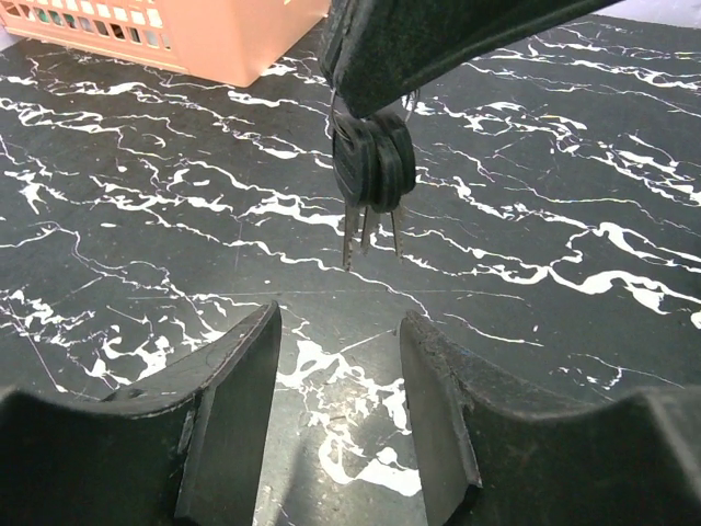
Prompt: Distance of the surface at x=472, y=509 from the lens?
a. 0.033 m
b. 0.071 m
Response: b

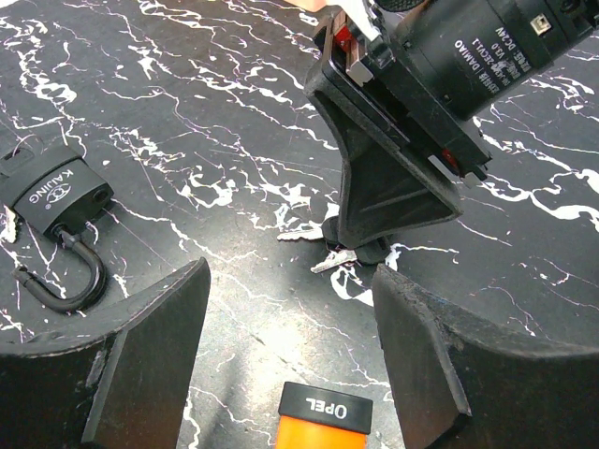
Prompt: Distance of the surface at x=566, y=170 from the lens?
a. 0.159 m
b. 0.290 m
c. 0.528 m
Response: b

